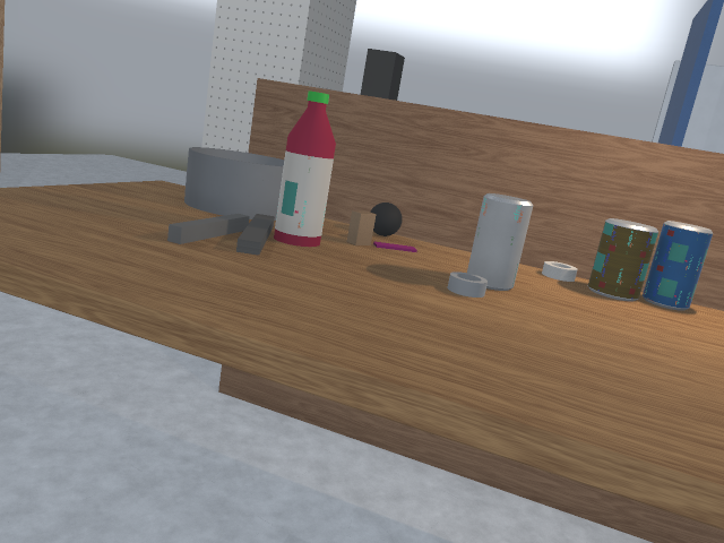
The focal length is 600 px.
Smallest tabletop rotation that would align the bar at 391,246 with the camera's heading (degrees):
77
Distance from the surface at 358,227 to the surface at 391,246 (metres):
0.068
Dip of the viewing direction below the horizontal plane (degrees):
14
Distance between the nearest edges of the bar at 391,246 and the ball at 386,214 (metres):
0.058
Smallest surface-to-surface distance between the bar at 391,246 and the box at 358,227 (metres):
0.008
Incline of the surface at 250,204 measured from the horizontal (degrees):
89
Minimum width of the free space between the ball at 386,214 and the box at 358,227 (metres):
0.069
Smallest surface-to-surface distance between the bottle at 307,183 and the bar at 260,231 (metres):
0.008
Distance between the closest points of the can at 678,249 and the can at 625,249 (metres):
0.009
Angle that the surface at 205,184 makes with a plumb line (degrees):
1
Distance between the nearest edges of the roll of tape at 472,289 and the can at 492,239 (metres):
0.020
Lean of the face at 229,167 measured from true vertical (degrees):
0
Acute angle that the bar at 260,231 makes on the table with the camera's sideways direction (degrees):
87
